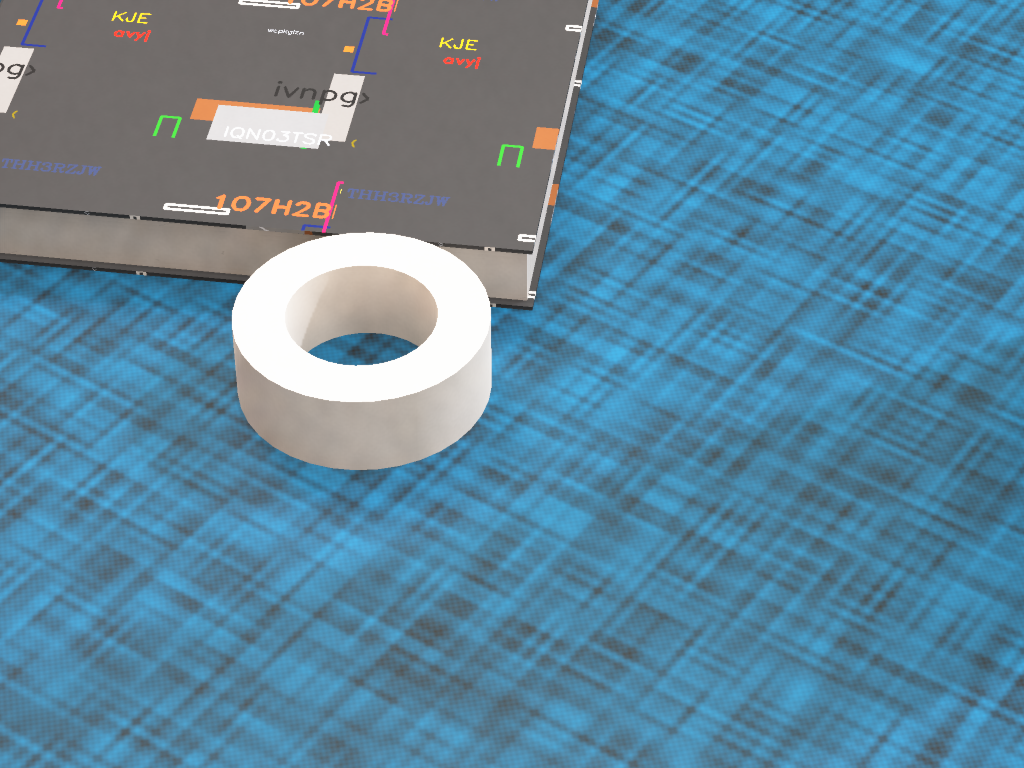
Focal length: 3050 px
Input: How far is the surface at x=218, y=588 to the surface at x=847, y=276? Report lengths in millimetres. Roughly is fine.
Output: around 163 mm
Input: Depth of the surface at x=218, y=588 from the viewer? Report lengths in millimetres. Roughly is fine.
Output: around 604 mm
Input: Please tell me the depth of the surface at x=923, y=694 as seen from the camera. Report lengths in millimetres. Roughly is fine.
Output: around 582 mm
